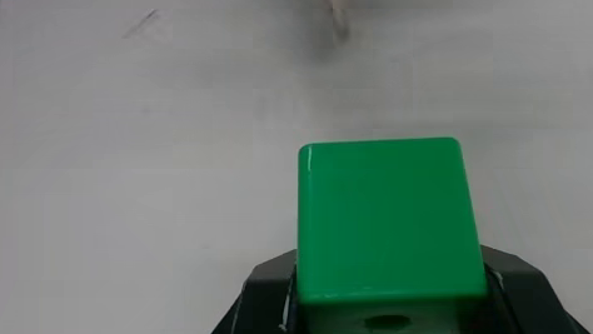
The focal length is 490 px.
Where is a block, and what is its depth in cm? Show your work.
Location: (389, 260)
Edges: (298, 247), (477, 239)
Size in the image = √((477 - 298)² + (247 - 239)²) = 179 px
Real size ≈ 2.7 cm
Depth = focal length · real size / size in the image = 490 · 2.7 / 179 = 7.4 cm
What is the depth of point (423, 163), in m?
0.080
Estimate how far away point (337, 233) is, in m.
0.075
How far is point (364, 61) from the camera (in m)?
0.123
